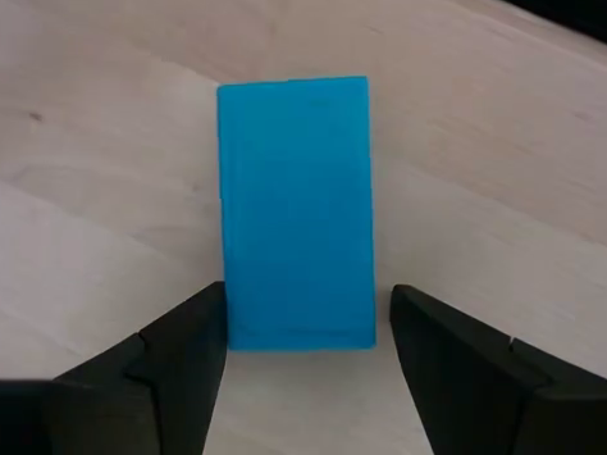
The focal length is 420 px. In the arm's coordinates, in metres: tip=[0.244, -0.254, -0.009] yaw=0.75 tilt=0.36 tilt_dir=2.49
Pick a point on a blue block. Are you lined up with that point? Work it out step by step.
Blue block: at (296, 210)
Spot straight below the gripper: (309, 301)
Error right in the picture ≈ -0.003 m
Error up in the picture ≈ 0.023 m
Picture right, in the arm's axes = (cos(yaw), sin(yaw)) = (cos(0.75), sin(0.75)) = (0.732, 0.682)
Picture up, in the arm's axes = (-sin(yaw), cos(yaw)) = (-0.682, 0.732)
Move = error right × picture right + error up × picture up = -0.003 × (0.732, 0.682) + 0.023 × (-0.682, 0.732) = (-0.018, 0.015) m
New position = tip + move = (0.244, -0.254) + (-0.018, 0.015) = (0.226, -0.239) m
Distance to move = √((-0.018)² + 0.015²) = 0.023 m
Lined up (within 0.02 m)? 0.023 ≥ 0.02, so no
